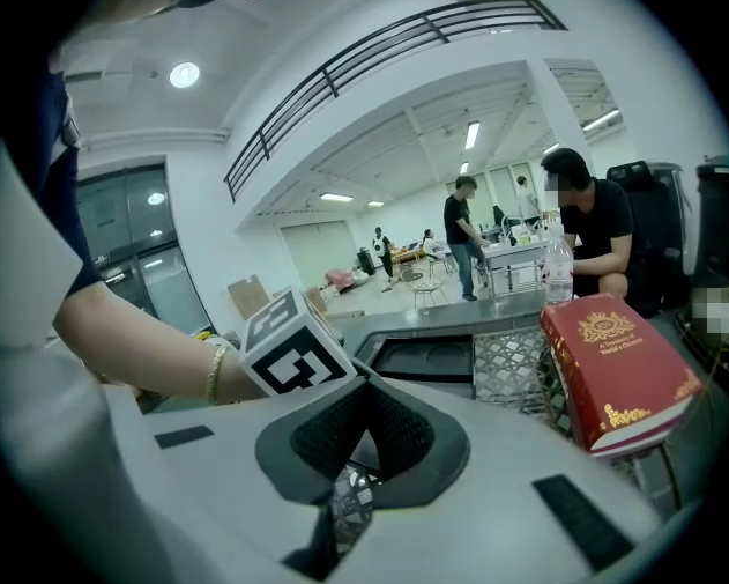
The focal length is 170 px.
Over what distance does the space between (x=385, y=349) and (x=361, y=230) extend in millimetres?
6370

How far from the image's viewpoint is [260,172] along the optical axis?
7.473 ft

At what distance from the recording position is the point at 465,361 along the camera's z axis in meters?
0.301

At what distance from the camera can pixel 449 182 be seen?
5064 mm

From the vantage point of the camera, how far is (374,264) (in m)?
6.558

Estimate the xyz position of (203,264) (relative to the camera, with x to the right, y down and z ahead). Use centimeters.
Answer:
(-308.3, -53.2, 263.2)

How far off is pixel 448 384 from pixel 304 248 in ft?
16.985

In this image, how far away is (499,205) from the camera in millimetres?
4706

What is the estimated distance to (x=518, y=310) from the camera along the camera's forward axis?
1.353m

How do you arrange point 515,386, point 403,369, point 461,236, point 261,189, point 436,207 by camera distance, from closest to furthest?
1. point 515,386
2. point 403,369
3. point 461,236
4. point 261,189
5. point 436,207

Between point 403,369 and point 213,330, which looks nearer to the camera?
point 403,369

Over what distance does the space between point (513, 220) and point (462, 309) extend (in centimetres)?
527.5

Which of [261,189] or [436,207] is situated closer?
[261,189]

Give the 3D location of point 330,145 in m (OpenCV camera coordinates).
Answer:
(-0.436, -1.901, 1.844)

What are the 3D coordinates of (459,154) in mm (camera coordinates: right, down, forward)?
(2359, -3438, 3356)

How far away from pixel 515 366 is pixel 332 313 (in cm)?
349.5

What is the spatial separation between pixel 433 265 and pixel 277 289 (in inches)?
164.88

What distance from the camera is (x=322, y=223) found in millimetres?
5537

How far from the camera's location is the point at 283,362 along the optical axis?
0.357ft

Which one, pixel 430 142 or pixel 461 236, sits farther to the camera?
pixel 430 142

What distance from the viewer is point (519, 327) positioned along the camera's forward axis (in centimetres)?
34.3

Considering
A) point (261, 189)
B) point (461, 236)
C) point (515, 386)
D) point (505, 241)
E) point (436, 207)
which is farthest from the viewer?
point (436, 207)

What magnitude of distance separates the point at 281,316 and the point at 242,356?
0.041 m
